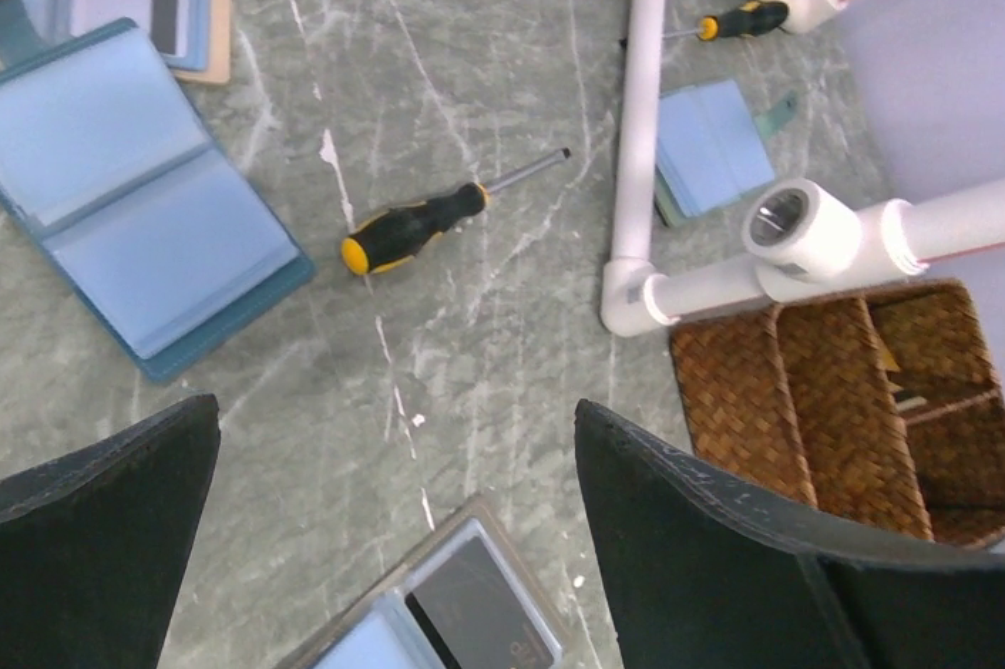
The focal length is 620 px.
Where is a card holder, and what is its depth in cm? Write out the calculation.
Position in the image: (87, 145)
Edges: (26, 60), (227, 338)
Size in the image = sqrt((227 - 26)**2 + (338 - 60)**2) = 343 px
Real size ~ 15.8 cm
Depth = focal length * real size / size in the image = 620 * 15.8 / 343 = 28.6 cm
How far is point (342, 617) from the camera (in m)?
0.31
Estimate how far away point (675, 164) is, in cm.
46.8
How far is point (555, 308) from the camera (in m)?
0.41
